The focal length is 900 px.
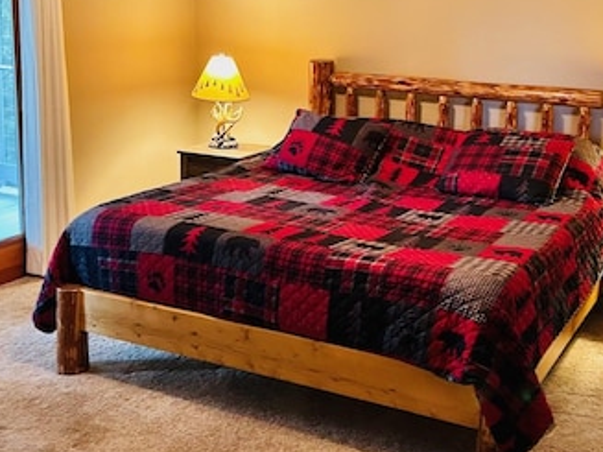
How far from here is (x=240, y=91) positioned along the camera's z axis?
5.62 meters

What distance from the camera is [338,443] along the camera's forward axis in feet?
10.8

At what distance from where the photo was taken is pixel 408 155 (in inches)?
183

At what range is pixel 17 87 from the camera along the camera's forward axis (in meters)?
4.99

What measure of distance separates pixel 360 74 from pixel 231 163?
3.11 feet

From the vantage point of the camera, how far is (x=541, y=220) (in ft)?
12.6

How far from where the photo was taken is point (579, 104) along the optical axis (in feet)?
15.4

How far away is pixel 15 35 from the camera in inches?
194

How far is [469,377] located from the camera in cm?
292

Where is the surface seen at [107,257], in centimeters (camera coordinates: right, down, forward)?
(-79, 13, 377)

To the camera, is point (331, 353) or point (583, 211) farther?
point (583, 211)

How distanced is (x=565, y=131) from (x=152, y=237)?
244 cm

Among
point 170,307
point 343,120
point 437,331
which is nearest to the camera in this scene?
point 437,331

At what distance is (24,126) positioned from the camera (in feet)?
16.4

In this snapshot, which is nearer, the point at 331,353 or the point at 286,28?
the point at 331,353

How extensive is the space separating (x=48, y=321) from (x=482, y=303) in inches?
76.6

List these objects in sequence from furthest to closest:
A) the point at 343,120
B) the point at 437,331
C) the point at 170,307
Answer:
the point at 343,120 > the point at 170,307 > the point at 437,331

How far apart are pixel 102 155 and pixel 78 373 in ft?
6.52

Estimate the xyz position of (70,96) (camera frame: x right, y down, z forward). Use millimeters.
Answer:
(-1322, -748, 5284)

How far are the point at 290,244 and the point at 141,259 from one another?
0.65 meters

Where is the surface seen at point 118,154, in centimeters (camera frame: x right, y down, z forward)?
(-113, -45, 570)

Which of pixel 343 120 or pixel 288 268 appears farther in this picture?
pixel 343 120

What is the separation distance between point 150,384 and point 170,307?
1.25 feet
